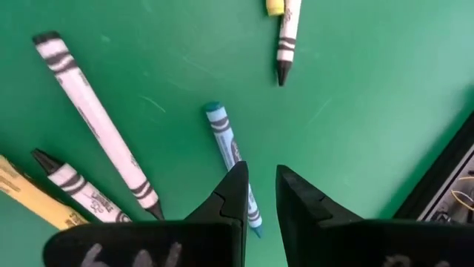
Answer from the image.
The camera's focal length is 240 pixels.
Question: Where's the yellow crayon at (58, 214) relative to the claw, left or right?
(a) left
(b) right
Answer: (a)

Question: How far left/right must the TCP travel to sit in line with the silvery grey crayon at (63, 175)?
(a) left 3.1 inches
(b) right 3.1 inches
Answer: (a)

